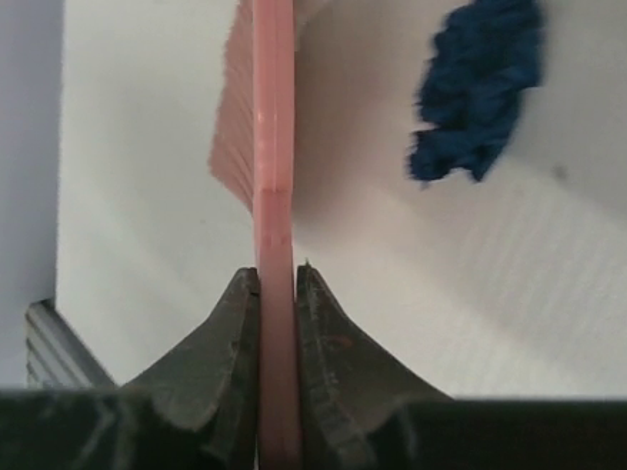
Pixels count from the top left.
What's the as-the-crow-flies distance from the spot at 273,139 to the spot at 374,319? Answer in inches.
4.3 inches
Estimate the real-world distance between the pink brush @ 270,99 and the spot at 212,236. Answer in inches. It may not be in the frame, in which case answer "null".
6.2 inches
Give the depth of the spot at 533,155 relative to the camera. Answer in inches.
6.9 inches
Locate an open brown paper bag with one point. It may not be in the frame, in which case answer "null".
null
